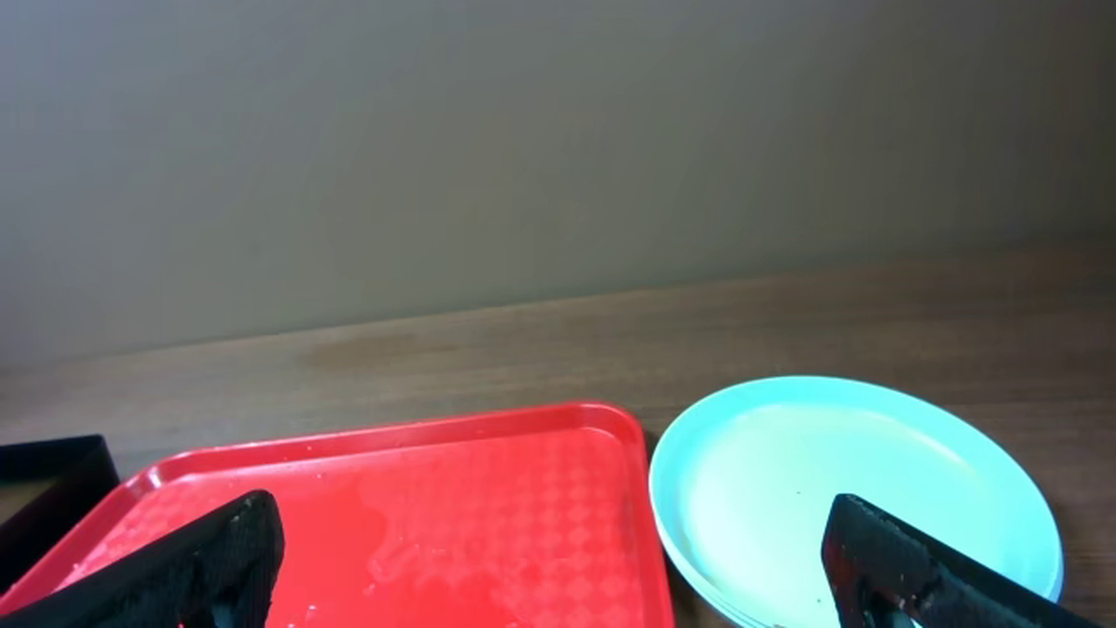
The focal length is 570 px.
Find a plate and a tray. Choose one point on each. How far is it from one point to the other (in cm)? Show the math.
Plate: pixel (785, 442), depth ≈ 35.3 cm
Tray: pixel (466, 522), depth ≈ 35.3 cm
Difference in the image plane ≈ 20.6 cm
Depth difference = 35.3 − 35.3 = 0.0 cm
Total distance = √(difference in the image plane² + depth difference²) = √(20.6² + 0.0²) = 20.6 cm
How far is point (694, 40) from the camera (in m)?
0.517
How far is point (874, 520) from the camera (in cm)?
8.1
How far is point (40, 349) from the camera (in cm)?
76.6
